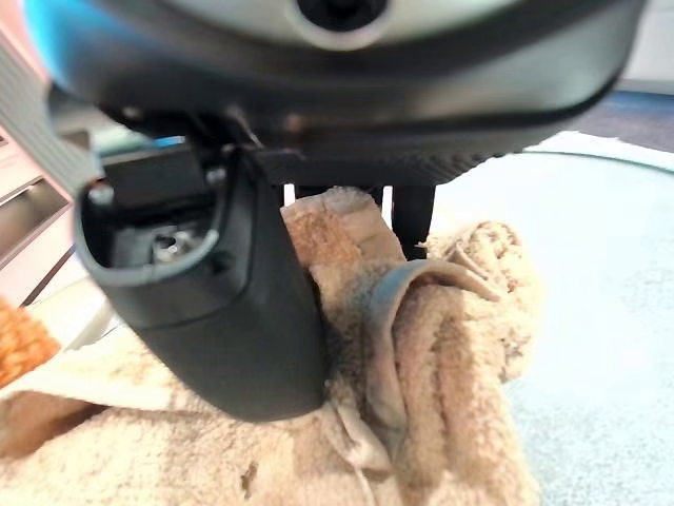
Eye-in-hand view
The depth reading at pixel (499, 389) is 0.085 meters.
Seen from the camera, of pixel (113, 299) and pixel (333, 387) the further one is pixel (333, 387).
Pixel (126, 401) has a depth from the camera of 0.092 meters.
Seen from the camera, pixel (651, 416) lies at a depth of 0.096 meters.
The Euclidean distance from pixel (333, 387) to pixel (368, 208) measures 0.052 meters.
